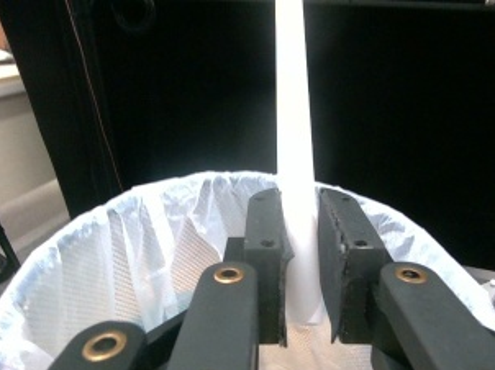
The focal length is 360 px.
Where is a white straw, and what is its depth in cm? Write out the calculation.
Location: (295, 156)
Edges: (277, 163), (311, 161)
Apparent size = √((311 - 277)² + (163 - 161)²) = 34 px
True size ≈ 1.1 cm
Distance from the camera = focal length · true size / apparent size = 360 · 1.1 / 34 = 11.6 cm
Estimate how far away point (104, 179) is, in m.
1.540
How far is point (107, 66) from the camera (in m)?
1.368
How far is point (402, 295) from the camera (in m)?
0.066
